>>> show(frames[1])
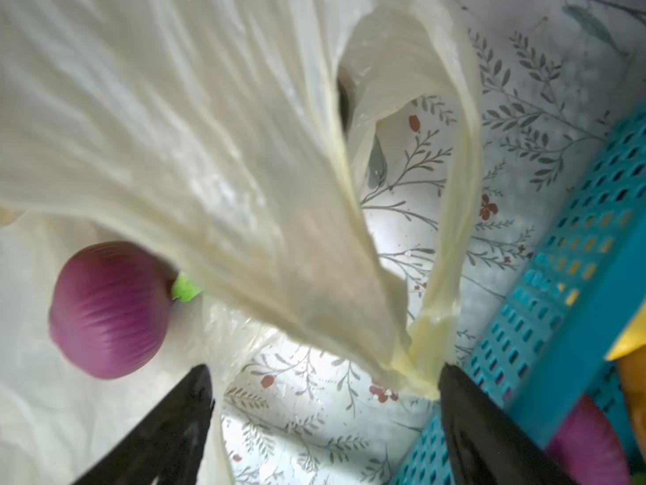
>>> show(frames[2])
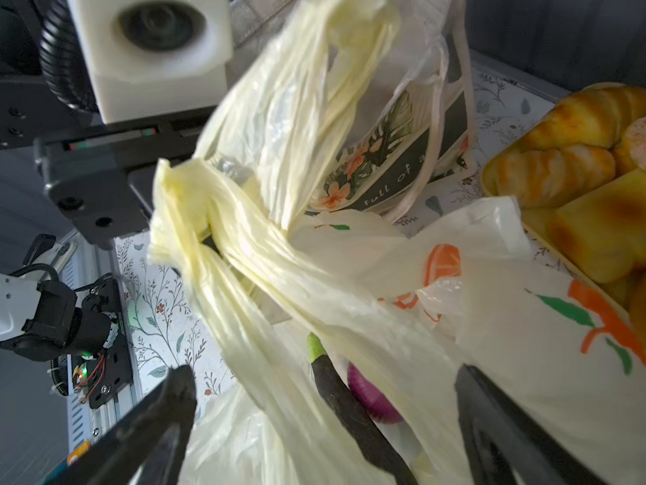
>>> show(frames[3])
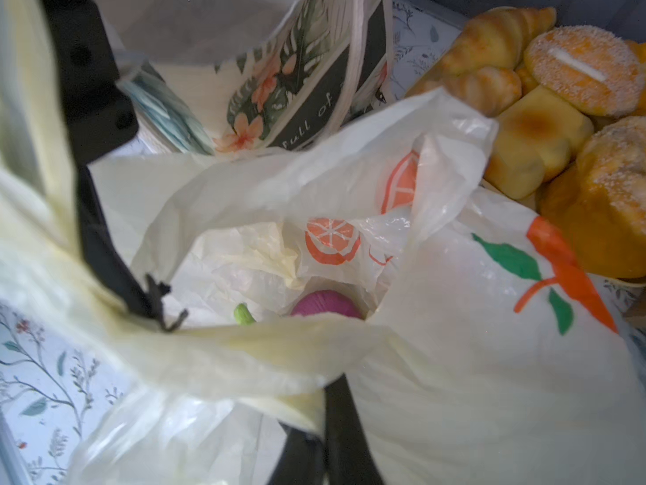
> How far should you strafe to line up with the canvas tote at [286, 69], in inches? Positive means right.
-1.1
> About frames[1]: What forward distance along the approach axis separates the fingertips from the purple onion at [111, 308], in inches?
2.5
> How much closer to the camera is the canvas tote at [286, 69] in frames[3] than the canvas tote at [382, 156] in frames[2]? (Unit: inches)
3.0
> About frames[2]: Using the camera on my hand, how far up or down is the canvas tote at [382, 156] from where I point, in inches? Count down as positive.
-0.1
